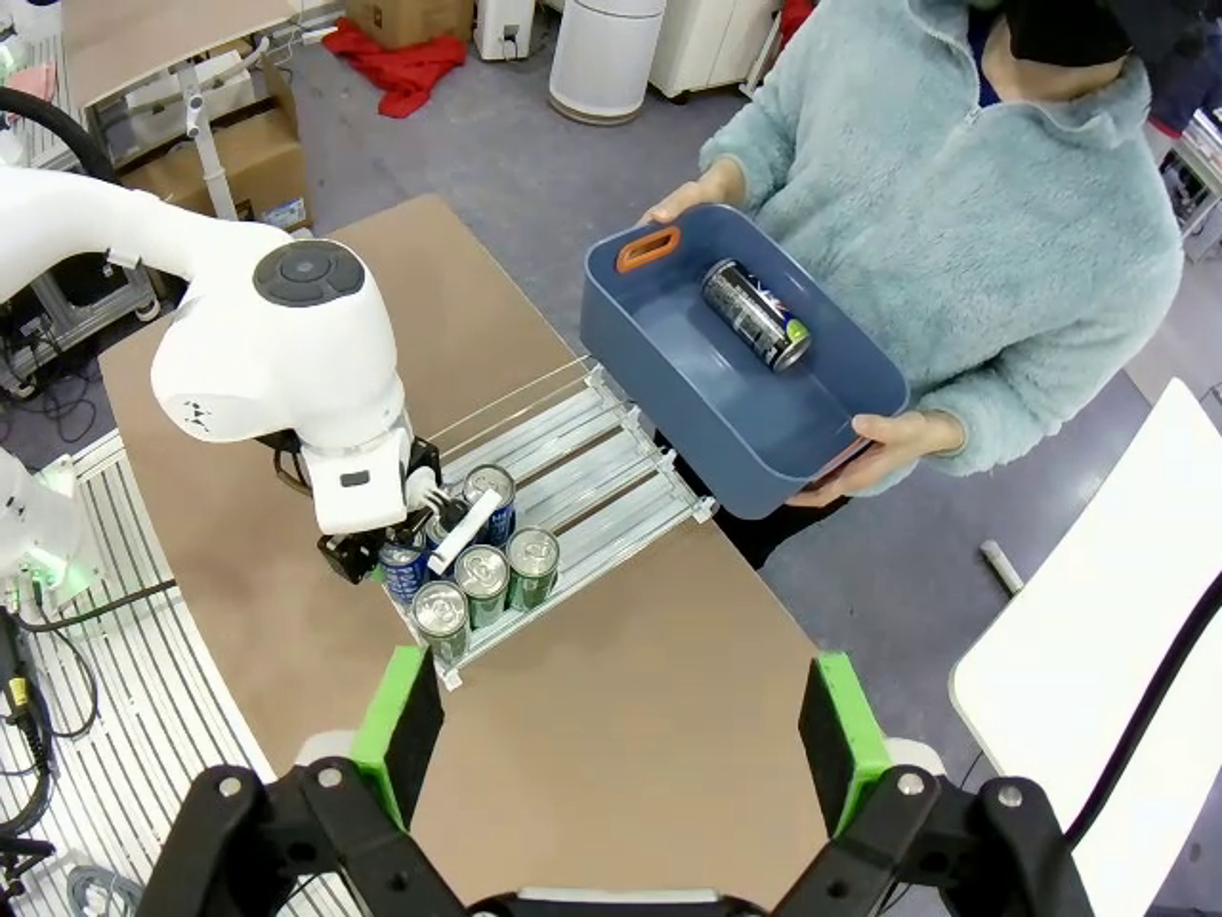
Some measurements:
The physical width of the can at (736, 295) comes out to 5 cm.
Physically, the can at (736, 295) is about 13 cm in length.
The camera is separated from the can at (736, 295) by 68 cm.
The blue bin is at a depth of 67 cm.
